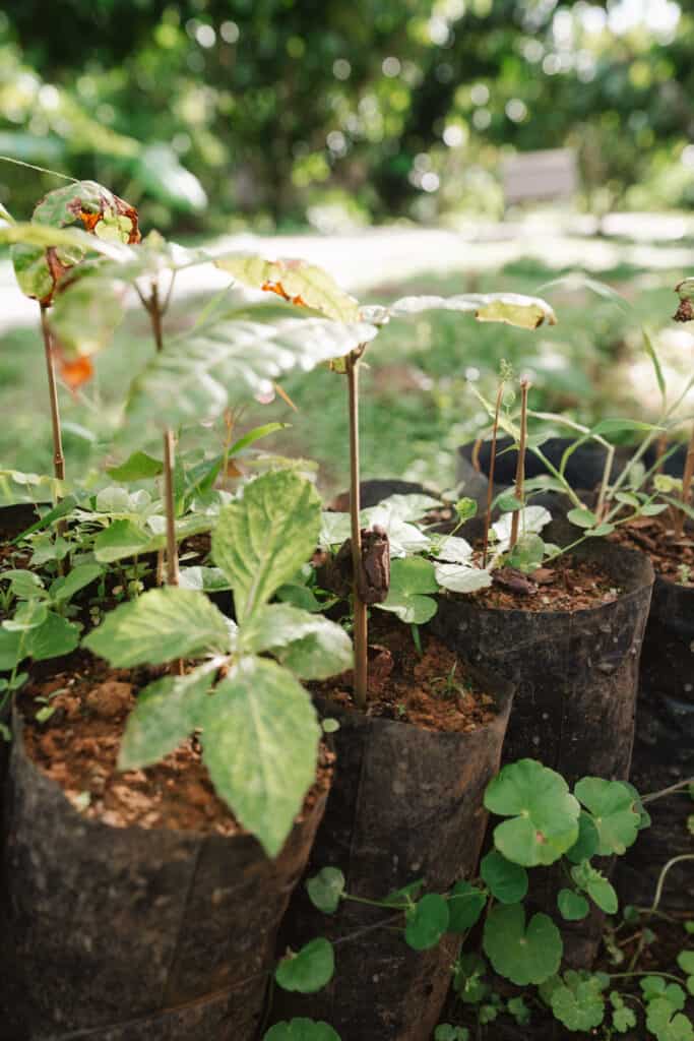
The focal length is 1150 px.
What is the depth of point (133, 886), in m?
0.43
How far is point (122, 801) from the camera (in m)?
0.44
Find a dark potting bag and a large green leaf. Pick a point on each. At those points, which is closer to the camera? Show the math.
Dark potting bag: at (566, 688), depth ≈ 56.2 cm
Large green leaf: at (232, 364), depth ≈ 40.1 cm
Comparison: 40.1 < 56.2
Answer: large green leaf
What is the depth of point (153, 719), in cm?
43.0
